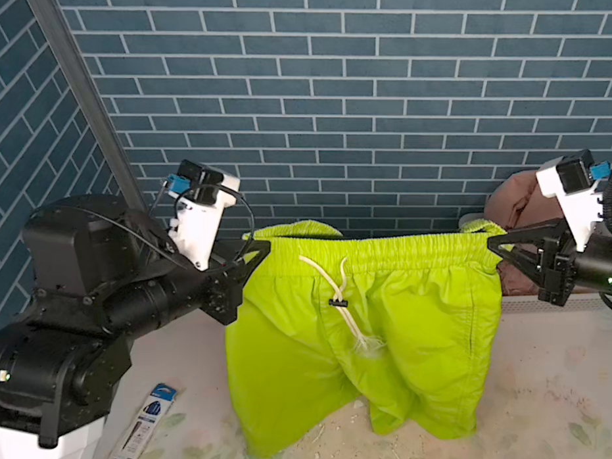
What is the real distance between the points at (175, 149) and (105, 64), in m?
0.209
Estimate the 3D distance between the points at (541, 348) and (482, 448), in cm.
27.2
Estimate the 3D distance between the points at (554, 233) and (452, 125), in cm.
60.5
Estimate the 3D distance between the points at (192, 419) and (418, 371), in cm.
46.9
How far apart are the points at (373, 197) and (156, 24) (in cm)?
56.8
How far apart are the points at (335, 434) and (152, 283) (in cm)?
58.1
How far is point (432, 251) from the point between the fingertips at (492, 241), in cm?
7.1
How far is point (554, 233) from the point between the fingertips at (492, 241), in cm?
8.2
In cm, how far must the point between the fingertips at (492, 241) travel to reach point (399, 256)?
11.0
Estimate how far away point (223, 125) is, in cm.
102.3
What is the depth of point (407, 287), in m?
0.596
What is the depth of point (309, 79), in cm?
96.1
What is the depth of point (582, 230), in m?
0.491
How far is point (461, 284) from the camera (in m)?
0.603
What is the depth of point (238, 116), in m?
1.014
